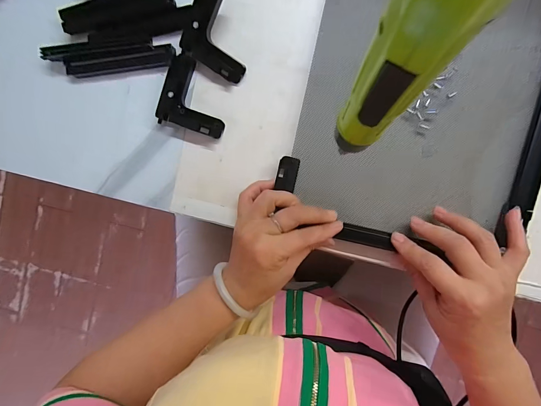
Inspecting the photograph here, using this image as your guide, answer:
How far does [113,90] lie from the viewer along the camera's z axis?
358 mm

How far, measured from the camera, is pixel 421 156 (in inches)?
12.43

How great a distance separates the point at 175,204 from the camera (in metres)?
0.352

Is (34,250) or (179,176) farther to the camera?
(34,250)

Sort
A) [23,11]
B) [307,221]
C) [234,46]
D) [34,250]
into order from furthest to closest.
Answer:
1. [34,250]
2. [23,11]
3. [234,46]
4. [307,221]

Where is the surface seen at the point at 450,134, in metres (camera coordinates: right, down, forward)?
(0.185, -0.070, 0.311)

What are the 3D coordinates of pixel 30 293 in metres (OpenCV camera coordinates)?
(-0.948, 0.359, 1.190)

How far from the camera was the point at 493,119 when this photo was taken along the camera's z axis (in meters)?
0.307

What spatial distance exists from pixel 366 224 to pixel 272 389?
7.65 inches

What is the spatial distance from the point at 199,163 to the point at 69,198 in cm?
109.7

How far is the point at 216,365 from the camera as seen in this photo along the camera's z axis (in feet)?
0.769

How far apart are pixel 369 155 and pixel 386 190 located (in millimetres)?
42

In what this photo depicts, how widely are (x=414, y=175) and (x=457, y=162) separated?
4.5 cm

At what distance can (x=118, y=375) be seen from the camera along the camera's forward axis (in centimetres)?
30.7

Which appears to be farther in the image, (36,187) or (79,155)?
(36,187)

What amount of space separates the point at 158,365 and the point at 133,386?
30 millimetres

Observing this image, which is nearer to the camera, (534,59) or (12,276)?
(534,59)

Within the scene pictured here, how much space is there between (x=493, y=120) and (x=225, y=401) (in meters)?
0.356

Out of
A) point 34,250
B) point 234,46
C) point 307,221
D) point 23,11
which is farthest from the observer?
point 34,250

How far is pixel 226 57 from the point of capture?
1.094 feet

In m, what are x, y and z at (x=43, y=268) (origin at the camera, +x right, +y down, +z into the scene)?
(-0.881, 0.255, 1.174)

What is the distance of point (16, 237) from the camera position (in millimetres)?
1200

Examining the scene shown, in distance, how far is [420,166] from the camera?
0.317m
